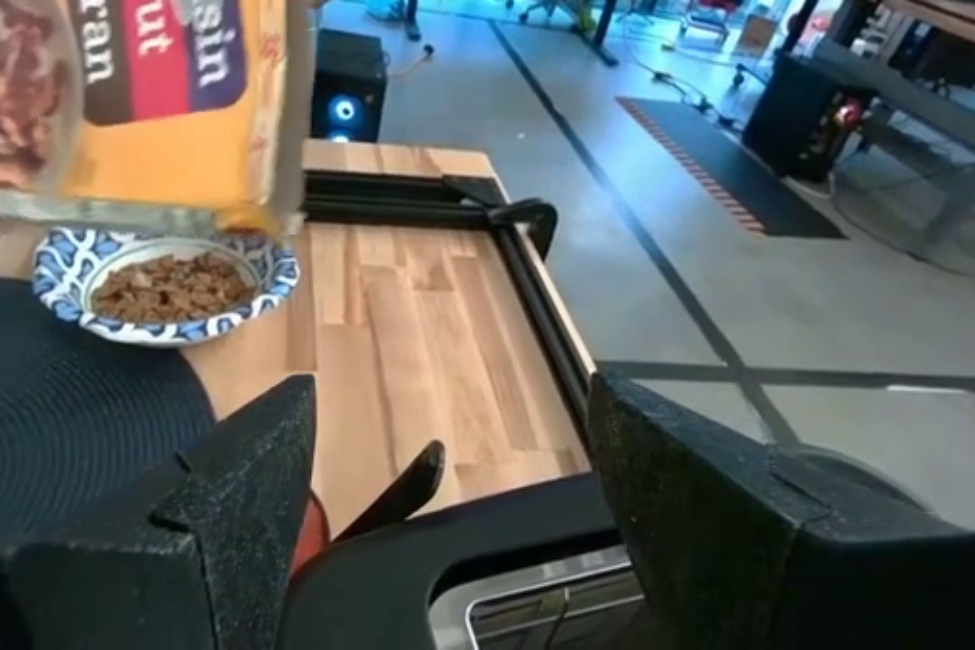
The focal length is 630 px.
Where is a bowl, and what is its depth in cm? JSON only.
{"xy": [166, 285], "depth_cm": 49.4}
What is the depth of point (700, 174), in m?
3.02
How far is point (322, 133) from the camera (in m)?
2.06
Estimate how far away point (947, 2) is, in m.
2.84
